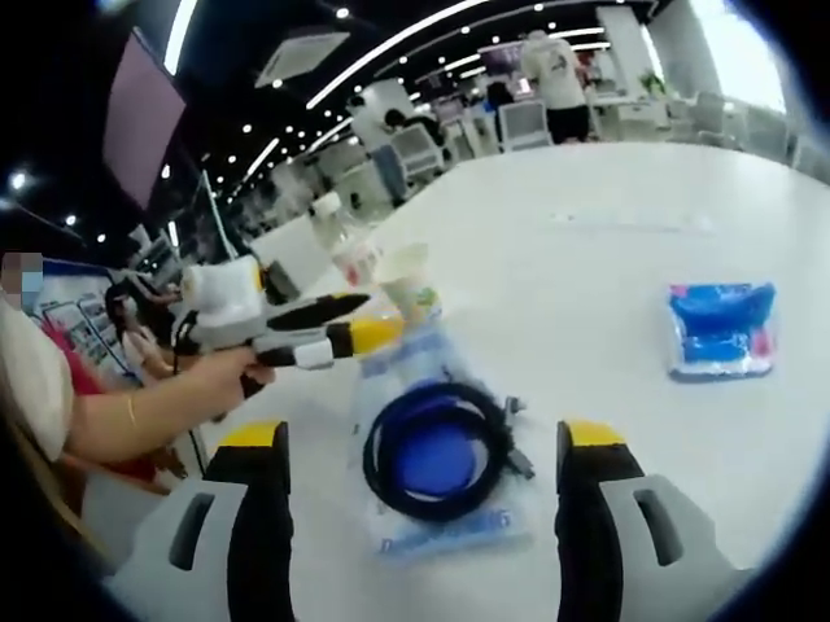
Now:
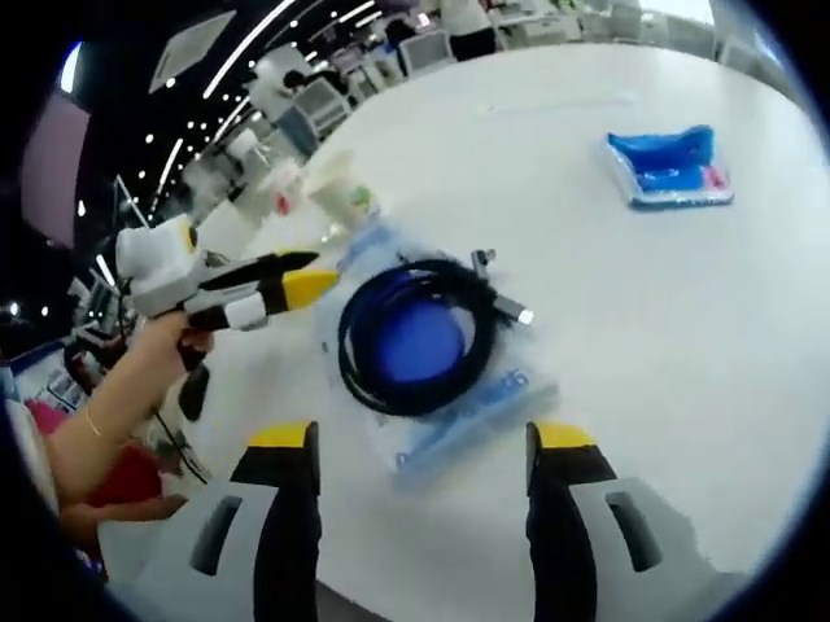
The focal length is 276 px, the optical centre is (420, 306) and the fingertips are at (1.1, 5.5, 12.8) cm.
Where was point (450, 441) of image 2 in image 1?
[431, 550]
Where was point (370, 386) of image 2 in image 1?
[382, 484]
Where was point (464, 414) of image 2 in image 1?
[449, 532]
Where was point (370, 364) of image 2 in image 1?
[388, 467]
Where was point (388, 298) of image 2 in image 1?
[422, 413]
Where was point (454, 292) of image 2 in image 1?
[480, 427]
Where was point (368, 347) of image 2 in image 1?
[391, 451]
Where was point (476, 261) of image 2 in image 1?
[508, 407]
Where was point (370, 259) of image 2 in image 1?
[418, 363]
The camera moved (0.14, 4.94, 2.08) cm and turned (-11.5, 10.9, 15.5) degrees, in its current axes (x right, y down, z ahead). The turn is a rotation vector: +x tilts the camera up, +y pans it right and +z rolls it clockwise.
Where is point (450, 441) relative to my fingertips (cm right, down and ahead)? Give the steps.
In image 1: (431, 550)
Lens distortion: too large to triangulate
Estimated depth ≈ 12.8 cm
Right of the camera ≈ 1.5 cm
Down from the camera ≈ 6.9 cm
From the fingertips = (right, down, depth) − fingertips = (1.5, 6.9, 12.8) − (1.1, 5.5, 12.8) = (0.4, 1.4, 0.0) cm
Would closing now pinch that exact spot? maybe
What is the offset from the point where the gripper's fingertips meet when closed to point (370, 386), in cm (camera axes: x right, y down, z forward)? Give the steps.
In image 1: (382, 484)
Lens distortion: too large to triangulate
Estimated depth ≈ 16.6 cm
Right of the camera ≈ -3.2 cm
Down from the camera ≈ 5.1 cm
From the fingertips = (right, down, depth) − fingertips = (-3.2, 5.1, 16.6) − (1.1, 5.5, 12.8) = (-4.3, -0.4, 3.8) cm
Would closing now pinch that exact spot? no
